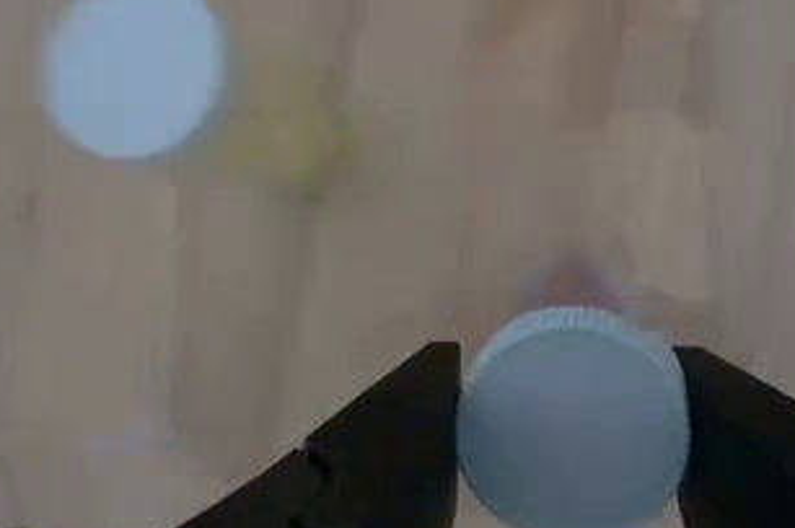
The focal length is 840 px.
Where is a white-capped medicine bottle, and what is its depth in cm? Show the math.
Location: (573, 428)
Edge pixels: (459, 424), (690, 424)
Span in the image = 690 - 459 = 231 px
Real span ≈ 2.4 cm
Depth = focal length × real span / span in the image = 840 × 2.4 / 231 = 8.7 cm
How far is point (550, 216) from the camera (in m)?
0.169
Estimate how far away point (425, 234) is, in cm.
17.2
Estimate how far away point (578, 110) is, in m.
0.171
